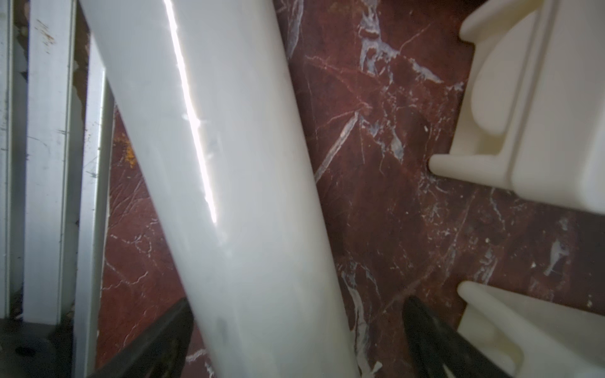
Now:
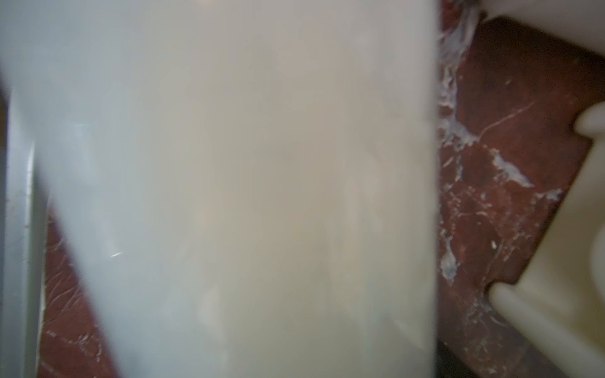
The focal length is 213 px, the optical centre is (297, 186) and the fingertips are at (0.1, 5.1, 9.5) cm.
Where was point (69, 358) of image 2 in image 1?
[127, 256]
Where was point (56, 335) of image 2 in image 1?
[117, 237]
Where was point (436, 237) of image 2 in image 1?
[384, 127]
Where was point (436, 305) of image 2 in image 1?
[394, 182]
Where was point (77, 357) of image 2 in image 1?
[133, 254]
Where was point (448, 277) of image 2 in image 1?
[399, 157]
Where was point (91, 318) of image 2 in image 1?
[144, 220]
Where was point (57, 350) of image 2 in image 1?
[118, 250]
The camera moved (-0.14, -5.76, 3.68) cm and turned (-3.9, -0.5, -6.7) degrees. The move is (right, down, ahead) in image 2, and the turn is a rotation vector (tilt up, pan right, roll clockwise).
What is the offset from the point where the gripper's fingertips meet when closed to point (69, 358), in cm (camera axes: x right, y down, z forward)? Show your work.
Match in image 1: (127, 256)
Lens distortion: small
Corrected for the turn = (127, 256) rotated by (3.9, 0.5, 6.7) degrees = (127, 220)
Disparity in y = 220 − 358 = -138 px
Pixels from centre = 220 − 186 = 34 px
Depth = (focal length × move down − pixels from centre × move ahead) ÷ disparity = (213 × (-5.76) − 34 × 3.68) ÷ (-138) = (-1226.88 − 125.12) ÷ (-138) = -1352 ÷ (-138) = 9.8 cm
Right of the camera ≈ -10.5 cm
Down from the camera ≈ 7.5 cm
Offset = (right, down, depth) − fingertips = (-10.5, 7.5, 9.8) − (0.1, 5.1, 9.5) = (-10.6, 2.4, 0.3) cm
Would the fingertips close on that exact spot? no
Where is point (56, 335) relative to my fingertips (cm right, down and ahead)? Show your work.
Match in image 1: (117, 237)
Lens distortion: small
Corrected for the turn = (117, 237) rotated by (3.9, 0.5, 6.7) degrees = (118, 201)
Disparity in y = 201 − 335 = -134 px
Pixels from centre = 201 − 186 = 15 px
Depth = (focal length × move down − pixels from centre × move ahead) ÷ disparity = (213 × (-5.76) − 15 × 3.68) ÷ (-134) = (-1226.88 − 55.2) ÷ (-134) = -1282.08 ÷ (-134) = 9.6 cm
Right of the camera ≈ -10.9 cm
Down from the camera ≈ 6.3 cm
Offset = (right, down, depth) − fingertips = (-10.9, 6.3, 9.6) − (0.1, 5.1, 9.5) = (-11.0, 1.2, 0.1) cm
Would the fingertips close on that exact spot? no
